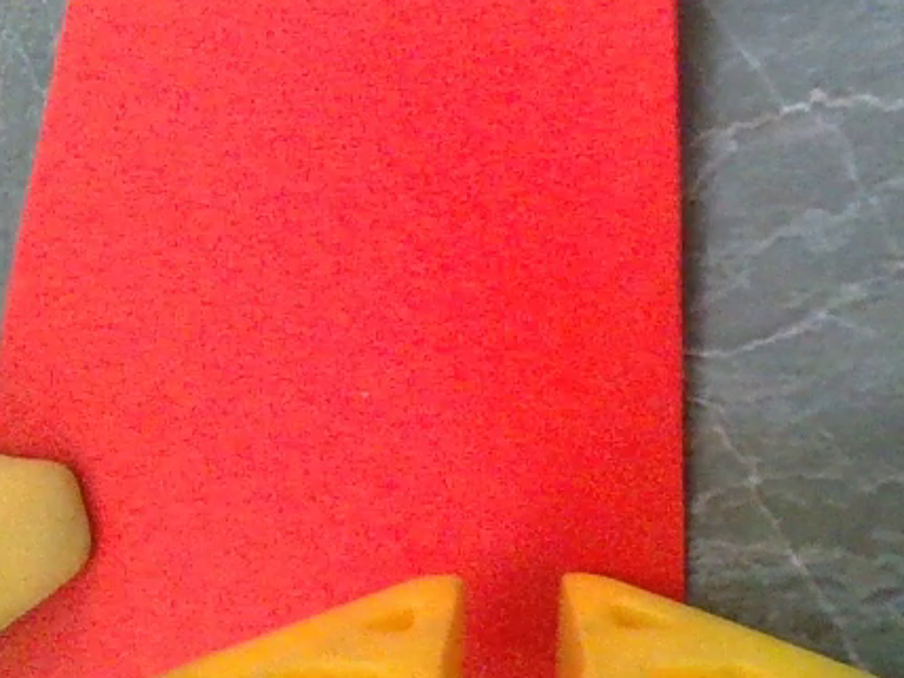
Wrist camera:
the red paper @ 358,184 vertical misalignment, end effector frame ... 0.04 metres up
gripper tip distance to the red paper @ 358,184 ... 0.05 metres
